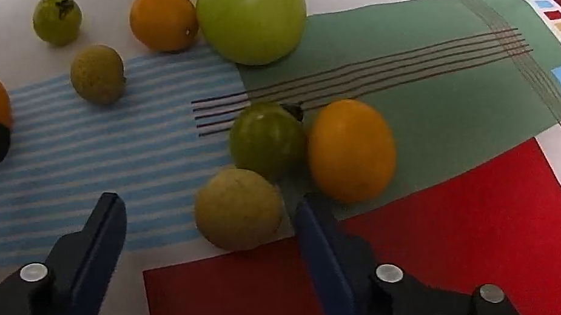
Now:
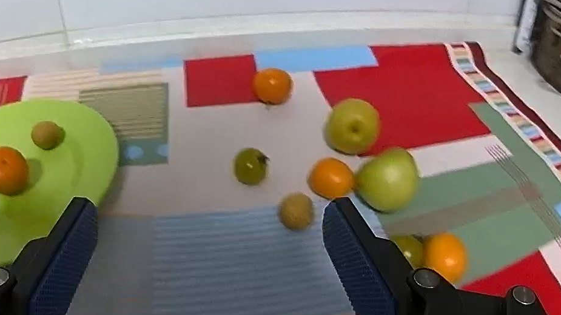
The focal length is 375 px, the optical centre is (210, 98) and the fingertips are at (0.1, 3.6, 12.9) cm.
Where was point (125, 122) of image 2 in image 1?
out of view
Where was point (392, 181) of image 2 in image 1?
[248, 9]
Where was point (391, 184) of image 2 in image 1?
[248, 15]
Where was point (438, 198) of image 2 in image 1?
[358, 45]
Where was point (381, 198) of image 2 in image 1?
[241, 44]
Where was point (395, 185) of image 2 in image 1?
[255, 15]
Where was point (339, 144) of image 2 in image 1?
out of view
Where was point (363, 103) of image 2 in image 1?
out of view
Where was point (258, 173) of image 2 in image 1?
[64, 27]
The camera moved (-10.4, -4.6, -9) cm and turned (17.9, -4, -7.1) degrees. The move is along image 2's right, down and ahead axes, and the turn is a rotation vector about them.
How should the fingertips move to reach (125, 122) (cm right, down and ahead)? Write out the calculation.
In image 1: out of view, so can't triangulate
Depth ≈ 38.2 cm
Right of the camera ≈ -8.8 cm
Down from the camera ≈ 2.5 cm
From the fingertips = (right, down, depth) - fingertips = (-8.8, 2.5, 38.2) - (0.1, 3.6, 12.9) = (-8.9, -1.1, 25.3) cm
If I closed now, would that point be between the fingertips? no
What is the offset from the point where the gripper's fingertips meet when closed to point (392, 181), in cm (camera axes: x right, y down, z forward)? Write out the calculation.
In image 1: (248, 9)
Lens distortion: too large to triangulate
Depth ≈ 24.6 cm
Right of the camera ≈ 13.3 cm
Down from the camera ≈ 6.0 cm
From the fingertips = (right, down, depth) - fingertips = (13.3, 6.0, 24.6) - (0.1, 3.6, 12.9) = (13.2, 2.4, 11.7) cm
If I closed now, would that point be between the fingertips? no
